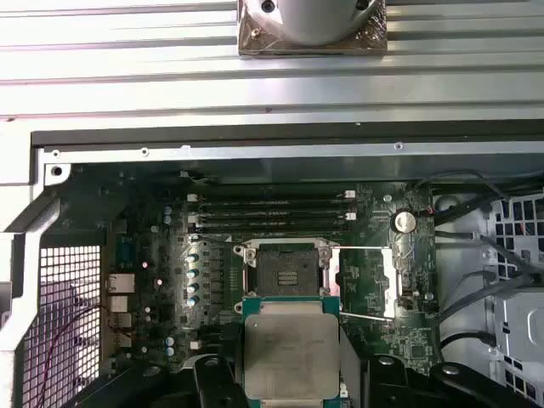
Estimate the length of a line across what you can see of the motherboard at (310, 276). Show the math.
Physical span ≈ 28.3 cm
Edges: (135, 275), (436, 277)
Span in the image = √((436 − 135)² + (277 − 275)²) = 301 px
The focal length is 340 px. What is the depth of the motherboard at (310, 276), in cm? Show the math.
Distance = focal length × physical span ÷ span in the image = 340 × 28.3 ÷ 301 = 32.0 cm
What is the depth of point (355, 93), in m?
0.360
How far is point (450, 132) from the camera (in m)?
0.181
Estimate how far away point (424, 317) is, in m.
0.319
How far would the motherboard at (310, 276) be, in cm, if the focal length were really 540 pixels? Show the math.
Distance = focal length × physical span ÷ span in the image = 540 × 28.3 ÷ 301 = 50.8 cm
